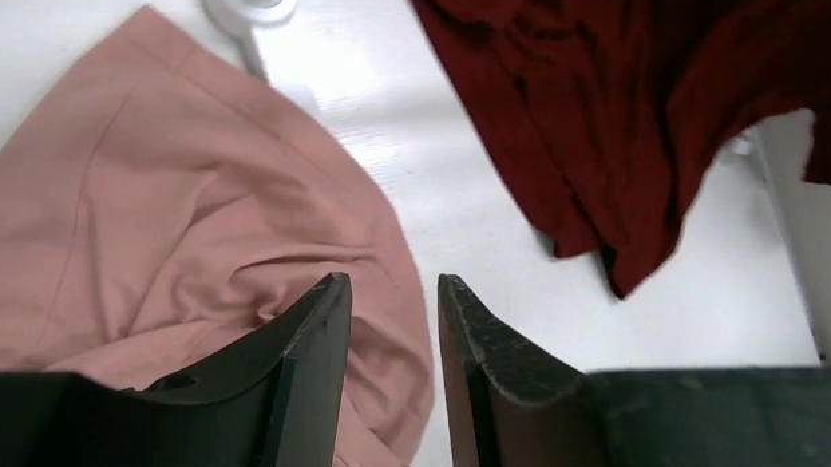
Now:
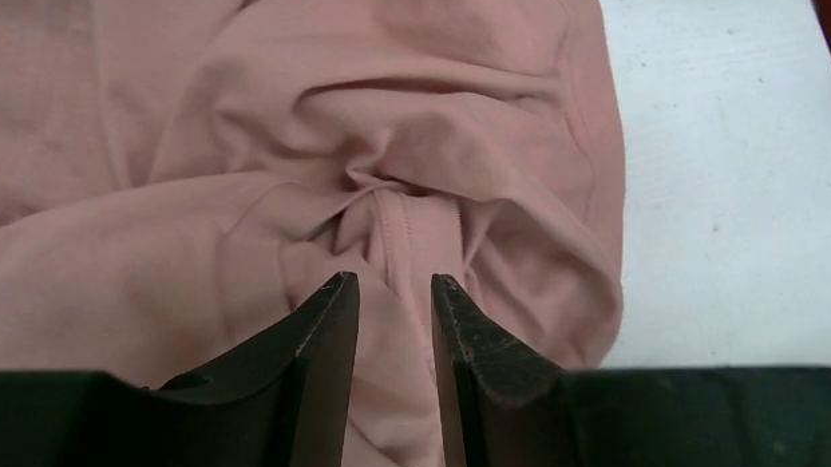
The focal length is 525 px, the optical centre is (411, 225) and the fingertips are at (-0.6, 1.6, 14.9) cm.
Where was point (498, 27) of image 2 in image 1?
[338, 223]
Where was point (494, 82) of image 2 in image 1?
[340, 253]
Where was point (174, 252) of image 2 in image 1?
[144, 375]
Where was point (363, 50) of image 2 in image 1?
[265, 242]
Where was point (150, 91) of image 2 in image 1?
[133, 278]
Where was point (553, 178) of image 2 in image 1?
[380, 304]
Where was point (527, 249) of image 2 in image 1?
[372, 349]
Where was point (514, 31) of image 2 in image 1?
[347, 225]
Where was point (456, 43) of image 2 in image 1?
[316, 234]
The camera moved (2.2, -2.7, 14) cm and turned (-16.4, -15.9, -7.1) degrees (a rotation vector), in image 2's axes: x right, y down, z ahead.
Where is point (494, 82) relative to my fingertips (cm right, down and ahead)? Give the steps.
In image 1: (340, 253)
Lens distortion: small
Without the rotation = (340, 253) rotated by (16.4, 15.9, 7.1) degrees = (494, 100)
Disparity in y = 100 - 82 = 18 px
Pixels from centre = 100 - 225 = -125 px
Depth = (focal length * move down - pixels from centre * move ahead) / disparity = (525 * (-2.7) - (-125) * 14) / 18 = (-1417.5 - (-1750)) / 18 = 332.5 / 18 = 18.5 cm
Right of the camera = (x - centre x) * depth / focal length = (494 - 411) * 18.5 / 525 = 2.9 cm
Down from the camera = (y - centre y) * depth / focal length = (82 - 225) * 18.5 / 525 = -5.0 cm
Offset = (right, down, depth) - fingertips = (2.9, -5.0, 18.5) - (-0.6, 1.6, 14.9) = (3.5, -6.6, 3.6) cm
Between the fingers? no
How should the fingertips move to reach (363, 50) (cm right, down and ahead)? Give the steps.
In image 1: (265, 242)
Lens distortion: small
Without the rotation = (265, 242) rotated by (16.4, 15.9, 7.1) degrees = (421, 81)
Disparity in x = 421 - 363 = 58 px
Pixels from centre = 421 - 411 = 10 px
Depth = (focal length * move right - pixels from centre * move ahead) / disparity = (525 * 2.2 - 10 * 14) / 58 = (1155 - 140) / 58 = 1015 / 58 = 17.5 cm
Right of the camera = (x - centre x) * depth / focal length = (363 - 411) * 17.5 / 525 = -1.6 cm
Down from the camera = (y - centre y) * depth / focal length = (50 - 225) * 17.5 / 525 = -5.8 cm
Offset = (right, down, depth) - fingertips = (-1.6, -5.8, 17.5) - (-0.6, 1.6, 14.9) = (-1.0, -7.4, 2.6) cm
Between the fingers? no
